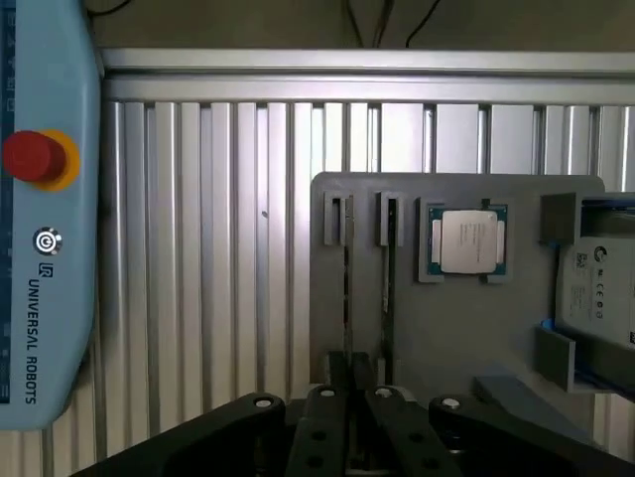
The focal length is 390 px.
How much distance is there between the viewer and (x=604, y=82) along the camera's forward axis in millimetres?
278

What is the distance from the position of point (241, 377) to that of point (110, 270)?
4.85 inches

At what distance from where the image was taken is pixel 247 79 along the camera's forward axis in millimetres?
280

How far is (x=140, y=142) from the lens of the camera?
27.9 cm

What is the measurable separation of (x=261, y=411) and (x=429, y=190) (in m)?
0.21

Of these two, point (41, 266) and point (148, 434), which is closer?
point (41, 266)

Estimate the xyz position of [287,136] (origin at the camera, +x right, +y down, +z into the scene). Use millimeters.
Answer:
(-21, -76, 280)

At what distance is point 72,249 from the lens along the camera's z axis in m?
0.24

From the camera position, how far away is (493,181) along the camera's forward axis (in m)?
0.27

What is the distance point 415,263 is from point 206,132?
17.6 centimetres

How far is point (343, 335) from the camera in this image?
274 mm

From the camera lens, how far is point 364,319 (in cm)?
27.5

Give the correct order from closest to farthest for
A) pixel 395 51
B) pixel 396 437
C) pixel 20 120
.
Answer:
pixel 396 437 → pixel 20 120 → pixel 395 51

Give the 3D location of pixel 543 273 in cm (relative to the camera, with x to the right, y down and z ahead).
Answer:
(16.0, 2.2, 27.4)

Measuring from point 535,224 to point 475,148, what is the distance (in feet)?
0.22

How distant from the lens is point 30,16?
23.2 centimetres

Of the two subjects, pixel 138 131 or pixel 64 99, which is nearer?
pixel 64 99

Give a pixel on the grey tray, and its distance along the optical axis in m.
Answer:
(457, 339), 0.276 m
